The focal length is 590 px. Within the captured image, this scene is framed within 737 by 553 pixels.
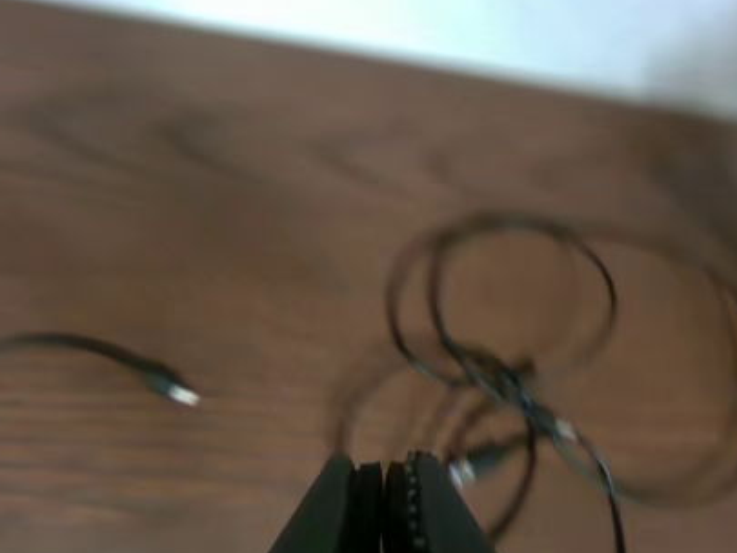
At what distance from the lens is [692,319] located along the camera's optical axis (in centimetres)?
51.9

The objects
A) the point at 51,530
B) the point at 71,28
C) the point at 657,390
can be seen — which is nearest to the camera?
the point at 51,530

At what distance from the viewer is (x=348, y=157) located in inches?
18.12

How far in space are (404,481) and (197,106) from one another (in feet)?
1.320

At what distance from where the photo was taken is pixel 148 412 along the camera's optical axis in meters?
0.349

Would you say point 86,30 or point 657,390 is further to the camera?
point 657,390

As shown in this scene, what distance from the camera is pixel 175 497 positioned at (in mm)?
338

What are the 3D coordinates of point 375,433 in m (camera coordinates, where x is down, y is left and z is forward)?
(0.103, -0.005, 0.389)

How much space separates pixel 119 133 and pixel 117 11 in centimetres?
10.5

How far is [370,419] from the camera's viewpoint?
391 millimetres

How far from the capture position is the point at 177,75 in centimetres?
43.7

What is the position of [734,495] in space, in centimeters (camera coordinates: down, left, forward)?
(17.7, -29.6, 46.6)

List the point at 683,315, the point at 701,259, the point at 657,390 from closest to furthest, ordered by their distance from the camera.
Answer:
the point at 657,390 → the point at 683,315 → the point at 701,259

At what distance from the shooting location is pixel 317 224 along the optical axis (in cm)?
43.1

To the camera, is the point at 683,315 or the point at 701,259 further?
the point at 701,259

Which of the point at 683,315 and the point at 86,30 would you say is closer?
the point at 86,30

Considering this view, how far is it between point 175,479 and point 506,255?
0.293 m

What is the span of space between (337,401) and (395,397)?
0.041 metres

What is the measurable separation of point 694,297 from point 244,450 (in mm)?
419

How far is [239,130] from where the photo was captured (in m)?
0.437

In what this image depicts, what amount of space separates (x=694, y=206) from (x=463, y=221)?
267 millimetres

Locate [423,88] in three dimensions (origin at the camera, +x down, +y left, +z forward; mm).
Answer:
(-163, -48, 512)

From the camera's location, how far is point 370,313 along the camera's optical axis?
0.419 metres
